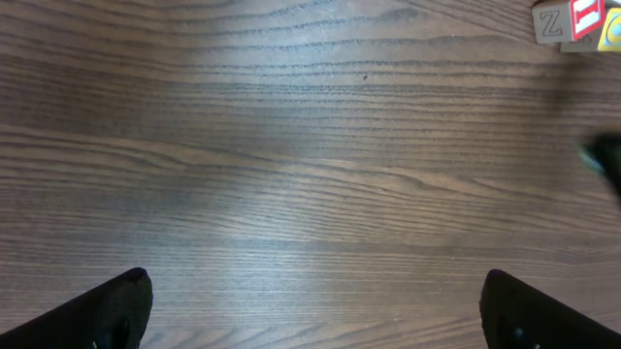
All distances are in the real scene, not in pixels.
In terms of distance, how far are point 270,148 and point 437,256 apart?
0.20 meters

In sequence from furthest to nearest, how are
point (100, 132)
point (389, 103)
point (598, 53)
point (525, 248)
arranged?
point (525, 248), point (598, 53), point (389, 103), point (100, 132)

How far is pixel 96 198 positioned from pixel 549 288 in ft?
1.58

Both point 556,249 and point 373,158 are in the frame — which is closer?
point 373,158

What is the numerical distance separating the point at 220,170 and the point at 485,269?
0.967 ft

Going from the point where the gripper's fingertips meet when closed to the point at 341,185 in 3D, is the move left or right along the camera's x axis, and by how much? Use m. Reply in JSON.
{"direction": "right", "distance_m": 0.025}

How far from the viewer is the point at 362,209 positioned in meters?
0.27

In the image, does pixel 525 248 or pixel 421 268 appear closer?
pixel 421 268

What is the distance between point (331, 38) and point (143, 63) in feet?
0.40

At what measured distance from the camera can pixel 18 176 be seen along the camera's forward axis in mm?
195

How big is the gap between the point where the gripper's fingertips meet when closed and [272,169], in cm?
14.9

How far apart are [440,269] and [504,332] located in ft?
0.84

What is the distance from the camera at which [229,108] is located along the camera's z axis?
0.21 meters

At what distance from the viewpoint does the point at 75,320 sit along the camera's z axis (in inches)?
2.56

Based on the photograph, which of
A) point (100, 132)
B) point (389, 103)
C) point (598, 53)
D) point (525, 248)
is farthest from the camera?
point (525, 248)

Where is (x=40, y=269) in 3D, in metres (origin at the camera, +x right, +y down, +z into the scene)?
(-0.189, 0.065, 0.217)

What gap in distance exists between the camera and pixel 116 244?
22.5cm

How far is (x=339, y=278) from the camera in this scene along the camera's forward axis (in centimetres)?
28.9

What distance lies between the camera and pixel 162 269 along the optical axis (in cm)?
24.1

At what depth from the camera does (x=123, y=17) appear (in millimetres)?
182

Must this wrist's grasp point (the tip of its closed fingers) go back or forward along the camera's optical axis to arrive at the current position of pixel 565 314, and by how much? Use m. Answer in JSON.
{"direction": "back", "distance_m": 0.029}

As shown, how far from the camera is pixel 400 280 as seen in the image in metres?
0.31

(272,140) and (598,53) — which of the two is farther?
(598,53)

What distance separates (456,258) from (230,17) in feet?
0.98

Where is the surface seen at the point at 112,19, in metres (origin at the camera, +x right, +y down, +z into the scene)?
(-0.116, -0.090, 0.181)

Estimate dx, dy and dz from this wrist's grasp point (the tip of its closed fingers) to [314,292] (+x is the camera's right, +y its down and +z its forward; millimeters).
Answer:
(4, 73, 192)

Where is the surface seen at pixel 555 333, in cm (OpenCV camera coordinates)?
(5.1, 3.3, 6.5)
